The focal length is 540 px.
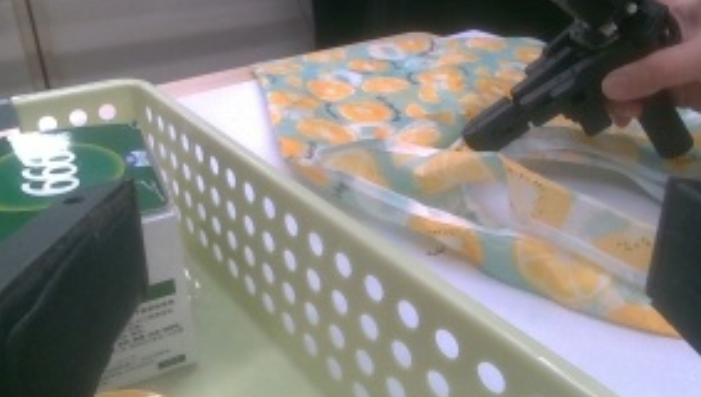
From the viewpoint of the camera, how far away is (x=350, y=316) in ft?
0.61

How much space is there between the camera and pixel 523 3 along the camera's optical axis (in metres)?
1.13

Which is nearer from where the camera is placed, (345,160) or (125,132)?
(125,132)

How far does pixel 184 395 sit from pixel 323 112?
29.2 cm

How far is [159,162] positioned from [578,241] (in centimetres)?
23.0

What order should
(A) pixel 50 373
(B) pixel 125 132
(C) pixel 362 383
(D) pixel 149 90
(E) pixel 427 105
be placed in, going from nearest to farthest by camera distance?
(A) pixel 50 373 < (C) pixel 362 383 < (B) pixel 125 132 < (D) pixel 149 90 < (E) pixel 427 105

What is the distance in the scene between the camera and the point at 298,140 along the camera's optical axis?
0.41 m

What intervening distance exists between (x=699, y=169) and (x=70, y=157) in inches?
15.37

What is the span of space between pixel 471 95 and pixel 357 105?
11.8 centimetres

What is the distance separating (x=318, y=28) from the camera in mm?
1609

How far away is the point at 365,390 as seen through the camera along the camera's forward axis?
0.623 feet

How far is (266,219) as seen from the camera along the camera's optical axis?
8.39 inches

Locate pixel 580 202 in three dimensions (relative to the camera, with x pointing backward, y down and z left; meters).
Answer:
(-0.291, 0.002, -0.124)

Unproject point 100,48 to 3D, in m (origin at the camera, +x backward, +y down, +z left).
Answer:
(-1.447, -0.414, 0.692)

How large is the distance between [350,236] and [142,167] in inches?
3.76

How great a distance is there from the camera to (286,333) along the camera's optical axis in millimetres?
225

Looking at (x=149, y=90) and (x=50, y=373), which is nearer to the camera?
(x=50, y=373)

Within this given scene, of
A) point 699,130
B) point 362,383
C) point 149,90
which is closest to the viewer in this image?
point 362,383

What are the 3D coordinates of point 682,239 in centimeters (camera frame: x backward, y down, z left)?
(-8.2, 0.6, -5.0)

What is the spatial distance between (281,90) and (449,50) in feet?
0.76

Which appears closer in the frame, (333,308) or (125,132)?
(333,308)

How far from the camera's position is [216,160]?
234 mm

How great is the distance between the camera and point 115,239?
0.09 meters
